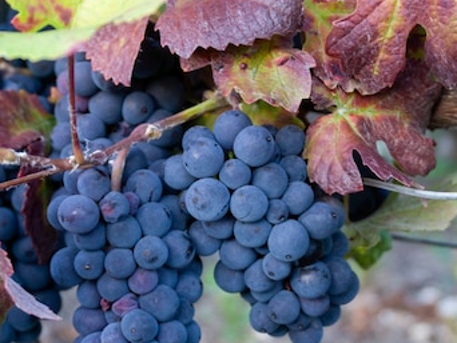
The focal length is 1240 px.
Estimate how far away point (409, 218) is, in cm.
48.0
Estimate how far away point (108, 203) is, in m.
0.42
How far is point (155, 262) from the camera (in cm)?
42.3
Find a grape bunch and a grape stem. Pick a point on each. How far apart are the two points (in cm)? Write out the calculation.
Grape bunch: pixel (124, 244), depth ≈ 42.5 cm
Grape stem: pixel (74, 111), depth ≈ 40.5 cm
Gap in the image plane ≈ 4.7 cm
Depth gap = 42.5 - 40.5 = 2.0 cm
Total distance = sqrt(gap in the image plane^2 + depth gap^2) = sqrt(4.7^2 + 2.0^2) = 5.1 cm
